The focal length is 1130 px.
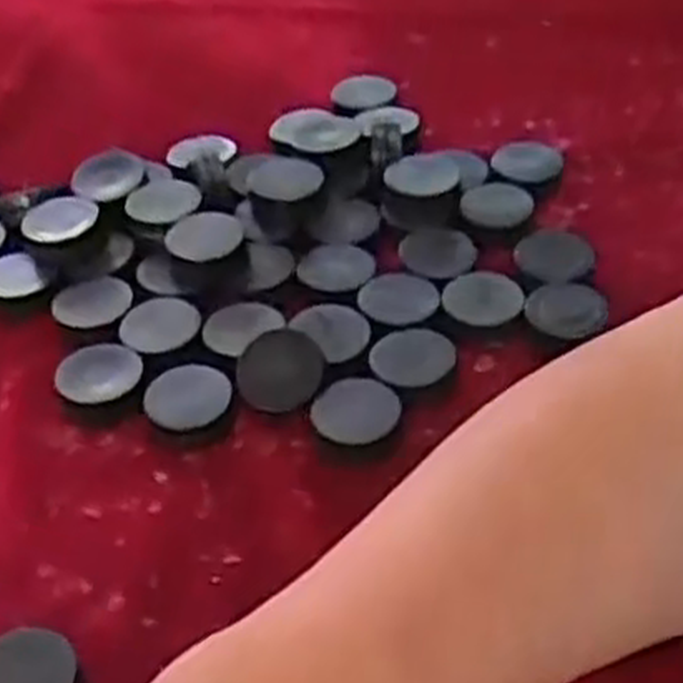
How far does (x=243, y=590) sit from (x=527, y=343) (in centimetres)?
15.1

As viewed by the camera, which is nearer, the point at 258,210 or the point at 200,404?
the point at 200,404

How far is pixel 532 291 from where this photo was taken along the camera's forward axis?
0.456m

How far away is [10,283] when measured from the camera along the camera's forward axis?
1.564 ft

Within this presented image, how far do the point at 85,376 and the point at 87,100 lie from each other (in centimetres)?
33.8

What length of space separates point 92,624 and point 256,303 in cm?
15.3

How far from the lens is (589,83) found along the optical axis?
685mm

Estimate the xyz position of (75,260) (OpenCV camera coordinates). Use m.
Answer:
(-0.112, -0.034, 0.481)

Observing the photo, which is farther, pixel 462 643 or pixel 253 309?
pixel 253 309

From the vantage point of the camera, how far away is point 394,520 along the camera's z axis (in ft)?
0.983

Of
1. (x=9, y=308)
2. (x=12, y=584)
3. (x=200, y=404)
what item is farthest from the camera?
(x=9, y=308)

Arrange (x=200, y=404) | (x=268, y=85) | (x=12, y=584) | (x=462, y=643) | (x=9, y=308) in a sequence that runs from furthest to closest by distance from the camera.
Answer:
(x=268, y=85), (x=9, y=308), (x=200, y=404), (x=12, y=584), (x=462, y=643)

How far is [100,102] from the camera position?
718 mm

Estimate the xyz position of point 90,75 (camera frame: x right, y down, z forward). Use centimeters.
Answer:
(-15.1, -16.0, 69.8)

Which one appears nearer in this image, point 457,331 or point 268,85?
point 457,331

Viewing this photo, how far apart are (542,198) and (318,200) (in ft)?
0.331

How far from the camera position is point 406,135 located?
1.761 ft

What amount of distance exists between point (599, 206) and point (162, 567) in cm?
26.2

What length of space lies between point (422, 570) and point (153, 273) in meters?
0.230

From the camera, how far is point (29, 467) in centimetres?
41.3

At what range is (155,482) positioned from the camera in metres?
0.409

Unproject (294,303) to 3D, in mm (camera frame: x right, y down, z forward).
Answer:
(-19, -15, 461)

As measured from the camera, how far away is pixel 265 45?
640 millimetres
